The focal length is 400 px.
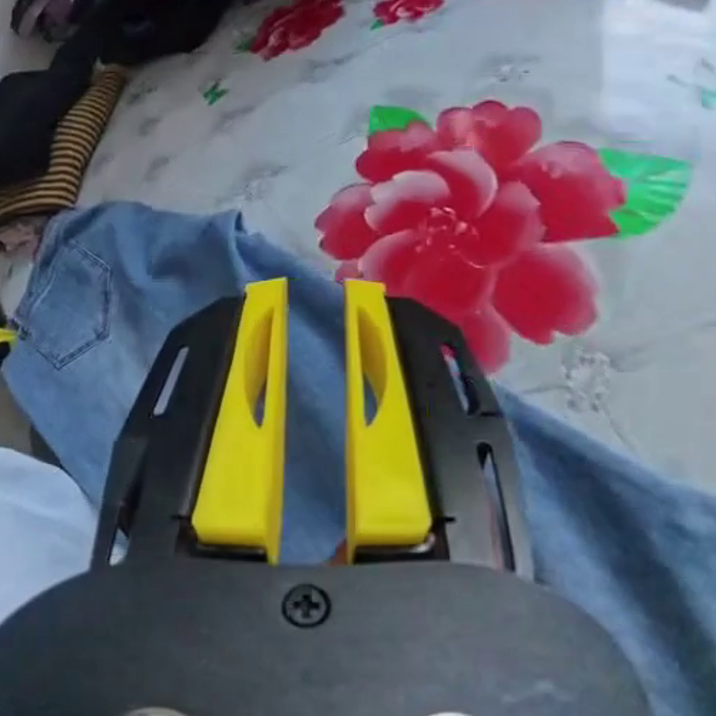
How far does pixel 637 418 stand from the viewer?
0.200m

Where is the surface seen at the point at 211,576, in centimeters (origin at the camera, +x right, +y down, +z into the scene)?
(-1.9, 3.1, 5.0)

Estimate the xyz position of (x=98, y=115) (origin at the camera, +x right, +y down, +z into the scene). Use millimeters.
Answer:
(-477, -443, 553)

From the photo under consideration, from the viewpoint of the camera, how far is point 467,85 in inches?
11.33

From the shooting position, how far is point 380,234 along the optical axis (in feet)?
0.960

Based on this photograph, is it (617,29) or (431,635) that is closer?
(431,635)

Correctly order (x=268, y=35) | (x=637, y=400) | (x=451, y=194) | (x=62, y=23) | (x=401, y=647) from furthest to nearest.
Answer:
(x=62, y=23) > (x=268, y=35) > (x=451, y=194) > (x=637, y=400) > (x=401, y=647)

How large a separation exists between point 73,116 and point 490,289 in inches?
29.87

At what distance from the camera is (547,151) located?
9.84 inches

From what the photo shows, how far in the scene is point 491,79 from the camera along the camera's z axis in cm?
27.9

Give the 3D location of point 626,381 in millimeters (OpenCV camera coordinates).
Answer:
(153, 18, 207)

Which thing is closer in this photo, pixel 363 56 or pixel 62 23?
pixel 363 56

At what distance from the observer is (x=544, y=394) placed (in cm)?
22.5

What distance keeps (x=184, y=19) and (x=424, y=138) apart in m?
0.578

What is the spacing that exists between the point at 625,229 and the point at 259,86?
42.1cm

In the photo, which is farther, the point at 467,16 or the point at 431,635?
the point at 467,16

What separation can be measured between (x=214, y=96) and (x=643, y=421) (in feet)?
1.888

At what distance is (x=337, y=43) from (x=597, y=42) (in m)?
0.279

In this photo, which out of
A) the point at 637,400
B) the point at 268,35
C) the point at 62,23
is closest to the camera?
the point at 637,400

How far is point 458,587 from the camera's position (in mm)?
53

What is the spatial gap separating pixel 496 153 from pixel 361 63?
194 millimetres

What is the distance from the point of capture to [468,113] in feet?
0.923

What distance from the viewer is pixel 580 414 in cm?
21.4
